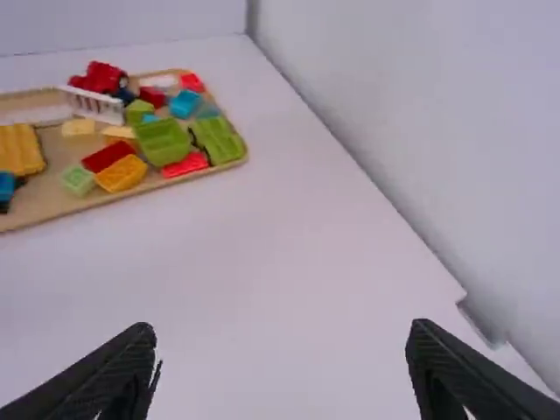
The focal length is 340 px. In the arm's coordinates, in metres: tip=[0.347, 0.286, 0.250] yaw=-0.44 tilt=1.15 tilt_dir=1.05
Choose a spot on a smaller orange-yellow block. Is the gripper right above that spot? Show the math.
Smaller orange-yellow block: at (125, 174)
Going straight down, the gripper lands: below the picture
Error right in the picture ≈ -0.171 m
Error up in the picture ≈ 0.301 m
Picture right, in the arm's axes = (cos(yaw), sin(yaw)) = (cos(-0.44), sin(-0.44)) = (0.905, -0.426)
Picture up, in the arm's axes = (-sin(yaw), cos(yaw)) = (0.426, 0.905)
Move = error right * picture right + error up * picture up = -0.171 * (0.905, -0.426) + 0.301 * (0.426, 0.905) = (-0.027, 0.345) m
Goal = tip + move = (0.347, 0.286) + (-0.027, 0.345) = (0.320, 0.631) m
Length of the move = sqrt((-0.027)^2 + 0.345^2) = 0.346 m
Lined up (within 0.02 m)? 0.346 >= 0.02, so no
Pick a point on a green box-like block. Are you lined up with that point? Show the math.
Green box-like block: at (79, 179)
Going straight down, the gripper lands: below the picture
Error right in the picture ≈ -0.225 m
Error up in the picture ≈ 0.282 m
Picture right, in the arm's axes = (cos(yaw), sin(yaw)) = (cos(-0.44), sin(-0.44)) = (0.905, -0.426)
Picture up, in the arm's axes = (-sin(yaw), cos(yaw)) = (0.426, 0.905)
Move = error right * picture right + error up * picture up = -0.225 * (0.905, -0.426) + 0.282 * (0.426, 0.905) = (-0.083, 0.351) m
Goal = tip + move = (0.347, 0.286) + (-0.083, 0.351) = (0.264, 0.637) m
Length of the move = sqrt((-0.083)^2 + 0.351^2) = 0.361 m
Lined up (within 0.02 m)? 0.361 >= 0.02, so no
